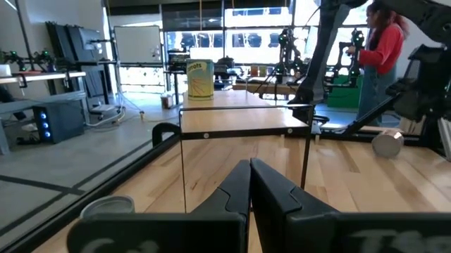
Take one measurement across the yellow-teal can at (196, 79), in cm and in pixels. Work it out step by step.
Physical size ~ 6.0 cm
Endpoints: (187, 79), (213, 79)
Apparent size = 213 - 187 = 26 px
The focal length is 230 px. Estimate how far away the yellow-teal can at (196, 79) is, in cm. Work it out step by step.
Depth = focal length * physical size / apparent size = 230 * 6.0 / 26 = 53.1 cm
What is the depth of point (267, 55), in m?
4.04
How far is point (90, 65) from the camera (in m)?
3.66
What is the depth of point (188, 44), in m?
4.30
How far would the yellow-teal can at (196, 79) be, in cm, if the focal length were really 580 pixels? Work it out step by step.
Depth = focal length * physical size / apparent size = 580 * 6.0 / 26 = 133.8 cm
